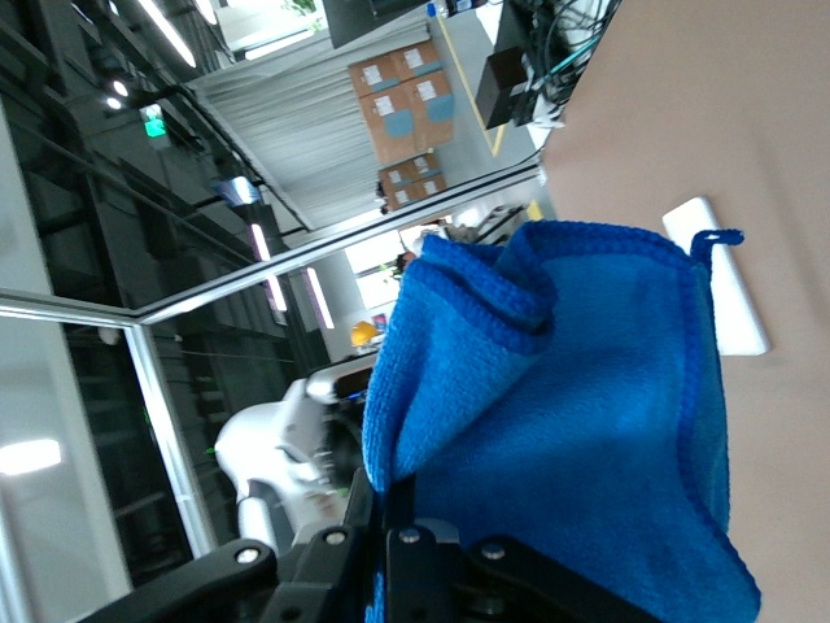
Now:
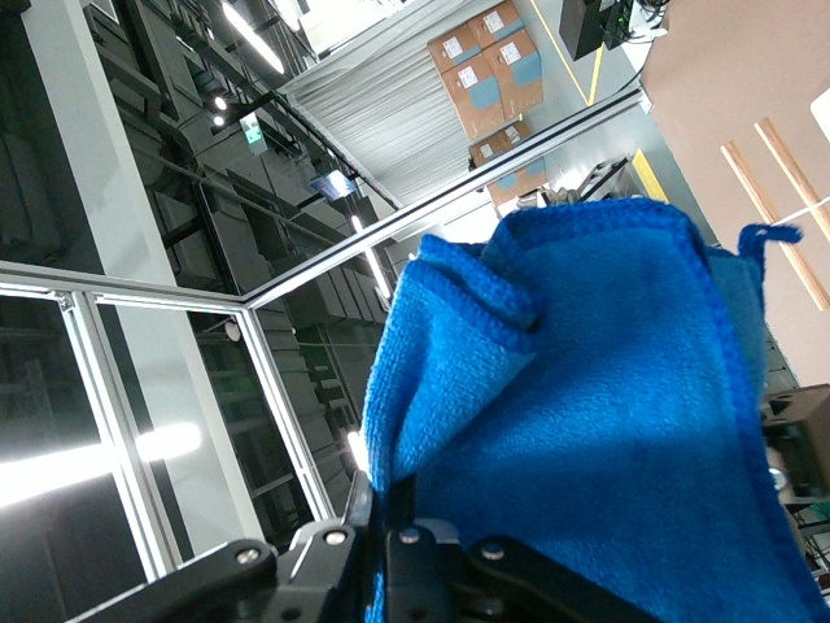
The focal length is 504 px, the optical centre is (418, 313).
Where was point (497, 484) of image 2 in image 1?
moved
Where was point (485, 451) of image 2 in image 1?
moved
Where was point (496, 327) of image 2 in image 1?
moved
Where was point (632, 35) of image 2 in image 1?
[535, 120]
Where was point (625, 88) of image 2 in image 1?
[526, 162]
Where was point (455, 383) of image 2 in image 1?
moved
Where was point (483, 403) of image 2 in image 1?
moved
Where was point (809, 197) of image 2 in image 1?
hidden
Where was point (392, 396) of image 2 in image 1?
moved
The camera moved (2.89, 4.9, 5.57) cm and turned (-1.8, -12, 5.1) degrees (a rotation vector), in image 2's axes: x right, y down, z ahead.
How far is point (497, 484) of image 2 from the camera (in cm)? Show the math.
In image 1: it moved, so can't triangulate
Depth: about 15.2 cm
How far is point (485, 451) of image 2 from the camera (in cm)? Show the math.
In image 1: it moved, so can't triangulate
Depth: about 15.4 cm
